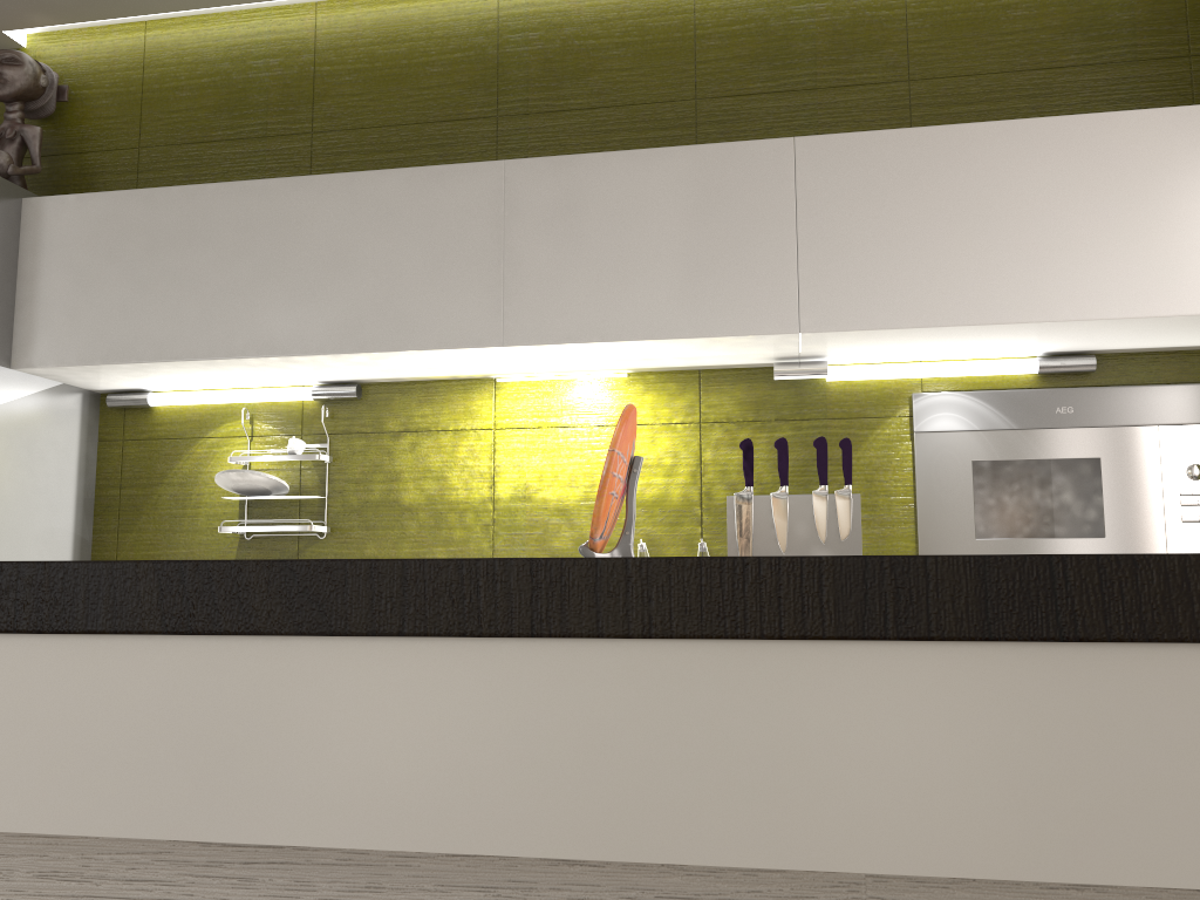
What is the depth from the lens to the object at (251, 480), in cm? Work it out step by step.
Edges: (215, 483), (287, 483)
Physical size parallel to the image plane: about 18.1 cm
Apparent size = 287 - 215 = 72 px
Focal length: about 1040 px
Depth = focal length * physical size / apparent size = 1040 * 18.1 / 72 = 261.4 cm
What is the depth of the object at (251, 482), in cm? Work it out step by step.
Edges: (215, 482), (286, 482)
Physical size parallel to the image plane: about 17.9 cm
Apparent size = 286 - 215 = 71 px
Depth = focal length * physical size / apparent size = 1040 * 17.9 / 71 = 262.2 cm
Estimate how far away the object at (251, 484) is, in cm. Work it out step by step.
Edges: (214, 479), (289, 487)
Physical size parallel to the image plane: about 19.1 cm
Apparent size = sqrt((289 - 214)^2 + (487 - 479)^2) = 75 px
Depth = focal length * physical size / apparent size = 1040 * 19.1 / 75 = 264.9 cm
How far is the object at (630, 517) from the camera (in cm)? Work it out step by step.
Edges: (634, 456), (626, 557)
Physical size parallel to the image plane: about 11.8 cm
Apparent size = sqrt((634 - 626)^2 + (557 - 456)^2) = 101 px
Depth = focal length * physical size / apparent size = 1040 * 11.8 / 101 = 121.5 cm
